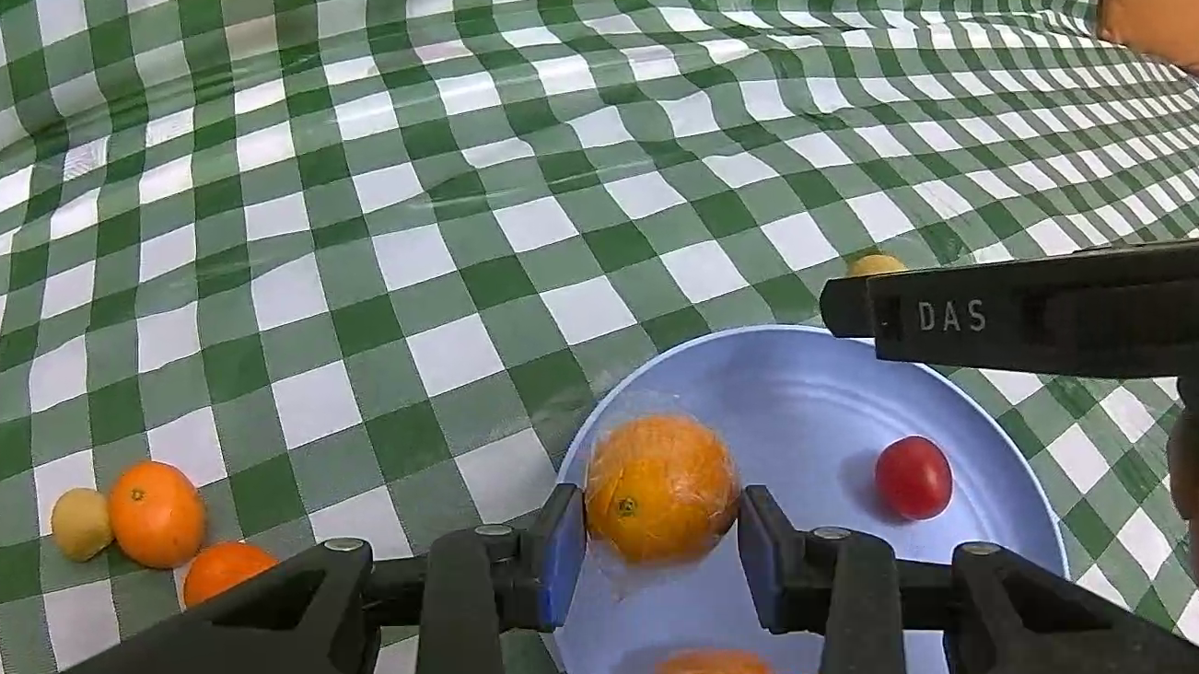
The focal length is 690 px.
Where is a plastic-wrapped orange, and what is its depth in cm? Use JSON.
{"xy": [661, 475], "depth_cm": 13.5}
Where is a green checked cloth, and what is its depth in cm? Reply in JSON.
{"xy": [389, 84], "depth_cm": 36.7}
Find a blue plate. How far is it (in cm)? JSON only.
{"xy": [804, 404], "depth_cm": 27.8}
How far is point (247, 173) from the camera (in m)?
0.31
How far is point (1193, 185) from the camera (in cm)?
54.8
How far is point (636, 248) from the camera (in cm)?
32.4
